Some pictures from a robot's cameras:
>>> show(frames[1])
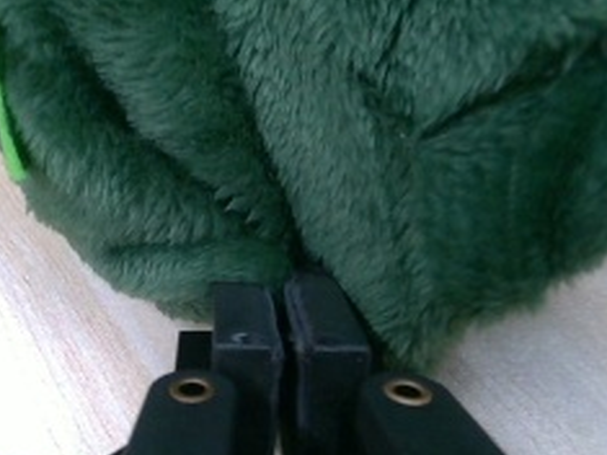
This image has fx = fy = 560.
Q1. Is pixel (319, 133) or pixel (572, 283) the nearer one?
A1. Pixel (319, 133).

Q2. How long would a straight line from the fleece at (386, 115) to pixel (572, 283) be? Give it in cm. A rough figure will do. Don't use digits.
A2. Seven centimetres.

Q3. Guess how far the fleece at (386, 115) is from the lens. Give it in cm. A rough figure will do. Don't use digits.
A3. Seven centimetres.

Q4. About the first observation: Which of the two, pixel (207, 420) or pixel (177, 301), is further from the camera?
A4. Pixel (177, 301).

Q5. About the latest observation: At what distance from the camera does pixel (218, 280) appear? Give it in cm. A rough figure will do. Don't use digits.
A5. Nine centimetres.

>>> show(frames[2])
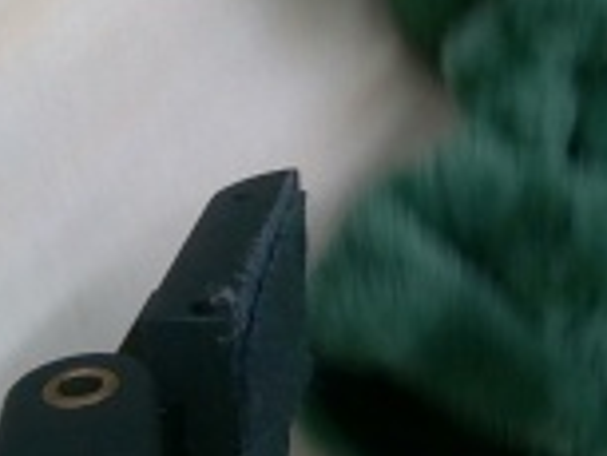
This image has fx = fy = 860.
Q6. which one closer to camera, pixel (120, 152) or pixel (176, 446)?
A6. Pixel (176, 446).

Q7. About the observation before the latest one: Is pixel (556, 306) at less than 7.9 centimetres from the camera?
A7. No.

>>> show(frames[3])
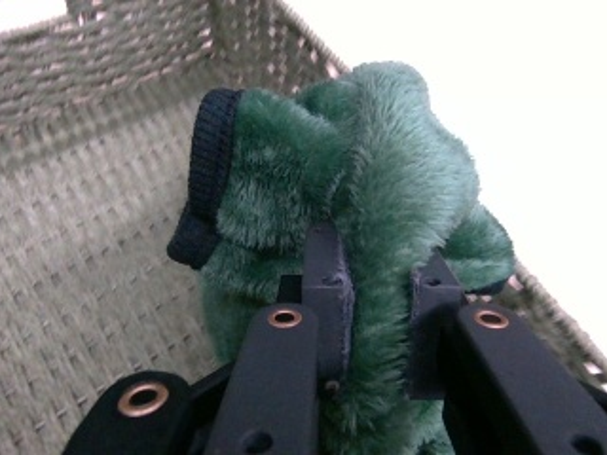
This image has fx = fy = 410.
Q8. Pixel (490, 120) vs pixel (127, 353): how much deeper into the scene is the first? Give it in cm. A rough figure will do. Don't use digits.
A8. Eleven centimetres.

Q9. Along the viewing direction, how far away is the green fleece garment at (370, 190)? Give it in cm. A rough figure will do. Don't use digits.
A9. Nine centimetres.

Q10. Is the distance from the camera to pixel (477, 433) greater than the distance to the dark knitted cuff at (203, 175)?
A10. No.

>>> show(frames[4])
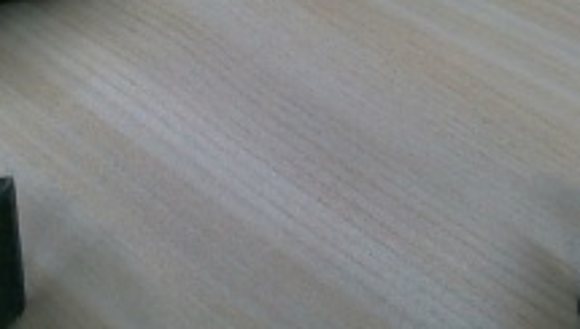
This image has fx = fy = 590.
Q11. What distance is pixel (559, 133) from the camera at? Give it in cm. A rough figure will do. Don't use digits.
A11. Twelve centimetres.

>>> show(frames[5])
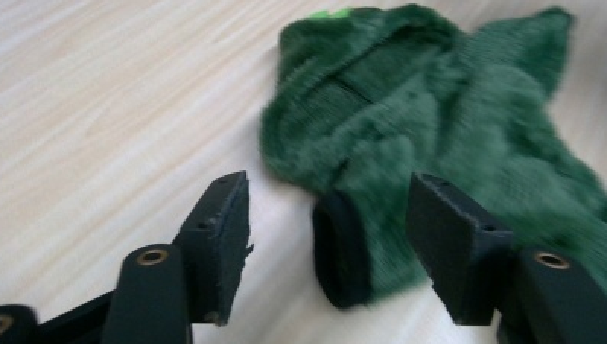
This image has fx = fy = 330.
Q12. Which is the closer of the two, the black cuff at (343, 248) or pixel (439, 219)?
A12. Pixel (439, 219).

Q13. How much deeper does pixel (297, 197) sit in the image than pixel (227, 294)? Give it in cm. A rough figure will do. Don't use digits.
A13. Ten centimetres.

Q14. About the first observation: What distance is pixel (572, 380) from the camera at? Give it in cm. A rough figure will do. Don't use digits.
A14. Eleven centimetres.

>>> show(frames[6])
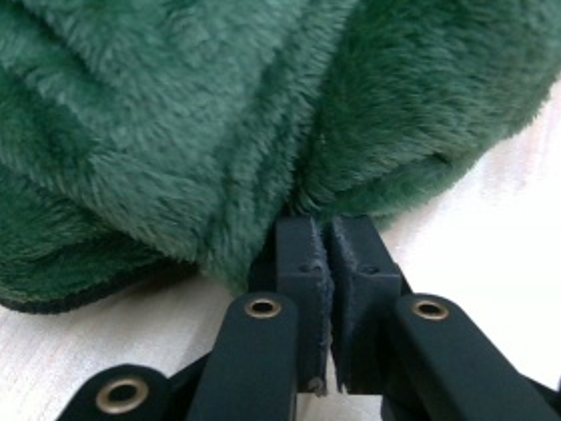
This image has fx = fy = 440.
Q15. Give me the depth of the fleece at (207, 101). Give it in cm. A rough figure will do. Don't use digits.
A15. Nine centimetres.

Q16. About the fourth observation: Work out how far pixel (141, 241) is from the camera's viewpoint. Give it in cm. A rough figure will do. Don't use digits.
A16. Ten centimetres.

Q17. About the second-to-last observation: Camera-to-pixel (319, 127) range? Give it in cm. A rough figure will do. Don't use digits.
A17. Sixteen centimetres.

